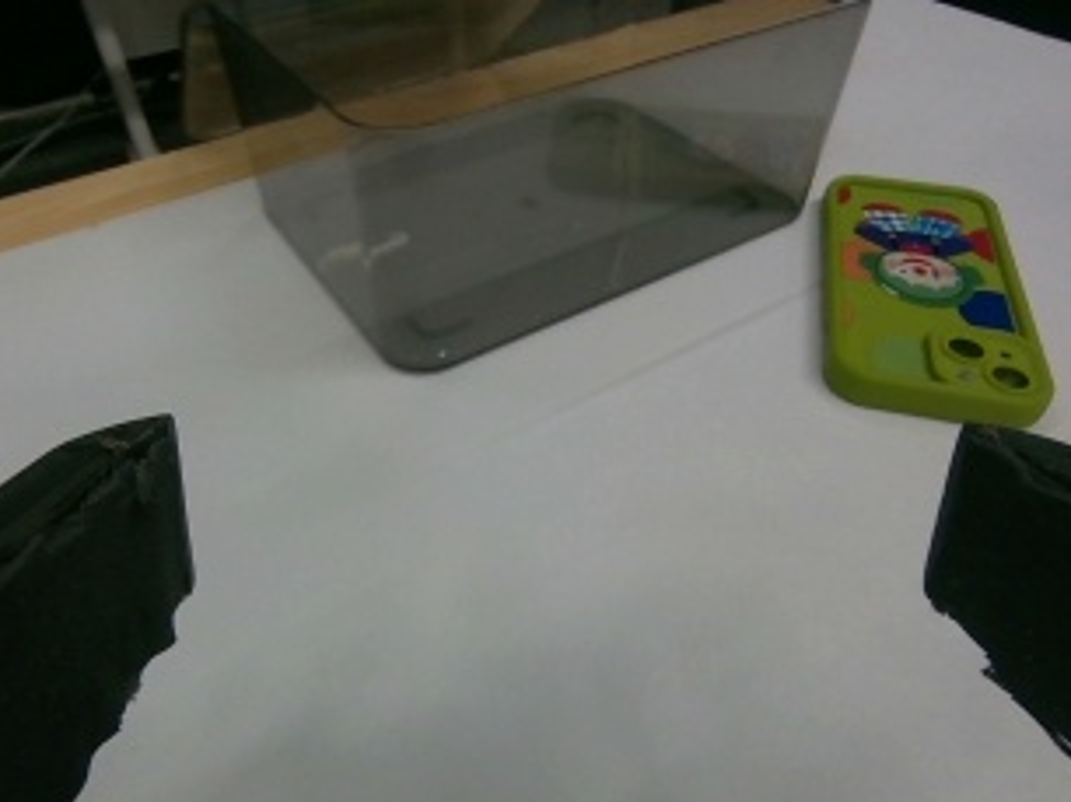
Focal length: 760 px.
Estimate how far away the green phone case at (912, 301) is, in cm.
30.0
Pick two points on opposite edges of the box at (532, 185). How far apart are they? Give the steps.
True size ≈ 24.8 cm
Opposite edges: (260, 185), (810, 185)
Apparent size = 810 - 260 = 550 px
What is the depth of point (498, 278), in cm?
27.8
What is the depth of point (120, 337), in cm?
31.2
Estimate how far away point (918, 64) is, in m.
0.48
